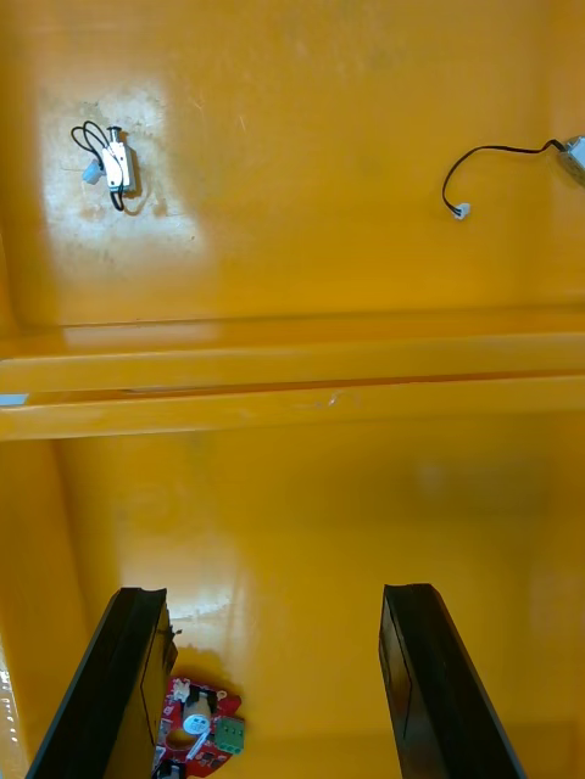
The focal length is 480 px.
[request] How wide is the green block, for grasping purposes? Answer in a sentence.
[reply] That'd be about 17 millimetres.
